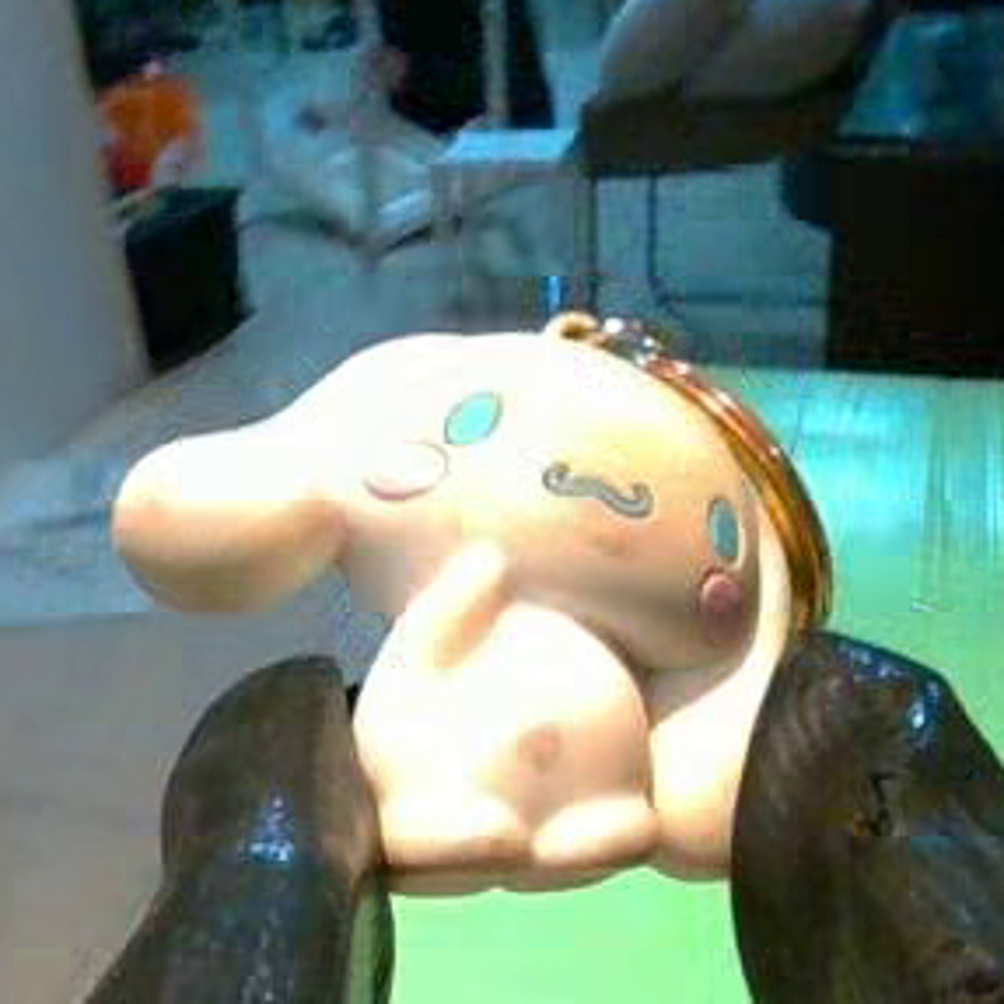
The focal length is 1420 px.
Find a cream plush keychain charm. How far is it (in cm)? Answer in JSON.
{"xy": [582, 529], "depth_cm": 9.9}
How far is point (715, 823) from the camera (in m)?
0.096
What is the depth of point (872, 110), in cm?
104.4
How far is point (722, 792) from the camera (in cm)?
9.7
